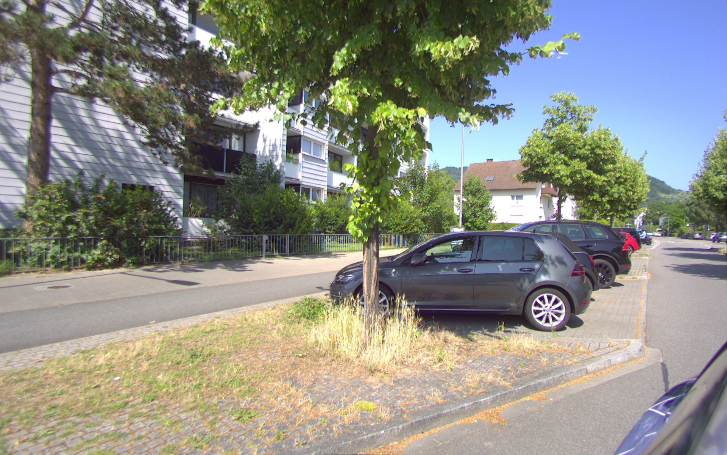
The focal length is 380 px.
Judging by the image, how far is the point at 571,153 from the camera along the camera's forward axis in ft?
41.7

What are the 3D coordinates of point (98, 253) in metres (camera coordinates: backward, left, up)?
(-9.32, 6.45, -0.73)

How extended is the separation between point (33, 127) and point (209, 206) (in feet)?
29.2

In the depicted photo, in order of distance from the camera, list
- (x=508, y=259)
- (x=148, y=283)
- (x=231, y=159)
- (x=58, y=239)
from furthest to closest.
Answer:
(x=231, y=159), (x=58, y=239), (x=148, y=283), (x=508, y=259)

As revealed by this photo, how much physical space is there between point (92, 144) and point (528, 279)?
1555 cm

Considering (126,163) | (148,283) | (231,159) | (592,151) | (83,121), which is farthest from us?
(231,159)

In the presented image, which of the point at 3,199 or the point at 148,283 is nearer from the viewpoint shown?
the point at 148,283

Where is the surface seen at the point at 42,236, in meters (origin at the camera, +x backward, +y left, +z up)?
(-9.41, 7.92, -0.31)

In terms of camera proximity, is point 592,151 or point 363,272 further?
point 592,151

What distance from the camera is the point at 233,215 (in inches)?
578

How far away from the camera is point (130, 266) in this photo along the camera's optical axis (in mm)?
9849

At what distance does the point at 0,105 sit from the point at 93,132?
8.43 feet

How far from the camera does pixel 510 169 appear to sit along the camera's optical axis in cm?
5781

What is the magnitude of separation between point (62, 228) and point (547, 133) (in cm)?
1482

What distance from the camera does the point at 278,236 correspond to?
48.3 ft

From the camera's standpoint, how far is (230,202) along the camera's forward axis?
16596mm

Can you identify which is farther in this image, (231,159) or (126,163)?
(231,159)

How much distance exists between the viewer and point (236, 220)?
575 inches

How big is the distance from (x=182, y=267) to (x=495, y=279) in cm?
824

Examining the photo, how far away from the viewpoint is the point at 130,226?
10.1 m

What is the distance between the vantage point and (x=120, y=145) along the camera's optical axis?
14.8 metres

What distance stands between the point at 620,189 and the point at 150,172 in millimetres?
23423

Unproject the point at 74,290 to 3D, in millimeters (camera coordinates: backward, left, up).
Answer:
(-6941, 5257, -1199)
